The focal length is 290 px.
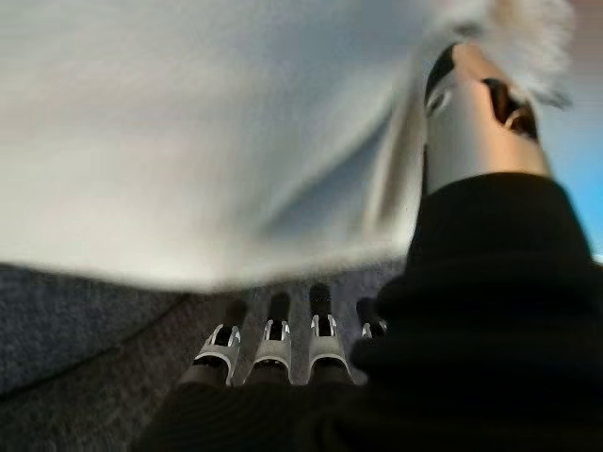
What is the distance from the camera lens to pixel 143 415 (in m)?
0.295

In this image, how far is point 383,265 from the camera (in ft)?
1.229
